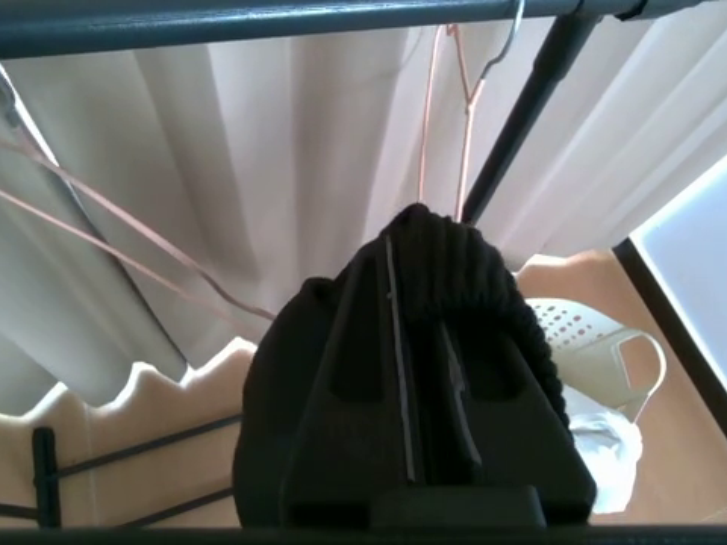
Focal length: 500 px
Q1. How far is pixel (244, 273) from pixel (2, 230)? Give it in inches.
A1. My estimate is 16.0 inches.

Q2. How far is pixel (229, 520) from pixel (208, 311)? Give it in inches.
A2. My estimate is 20.2 inches.

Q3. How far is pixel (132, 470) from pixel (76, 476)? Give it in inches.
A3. My estimate is 5.0 inches.

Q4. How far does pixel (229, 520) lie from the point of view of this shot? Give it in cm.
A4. About 117.5 centimeters from the camera.

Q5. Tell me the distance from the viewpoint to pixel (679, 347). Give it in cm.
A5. I'd estimate 153.8 centimeters.

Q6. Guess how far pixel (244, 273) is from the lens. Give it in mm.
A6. About 991 millimeters.

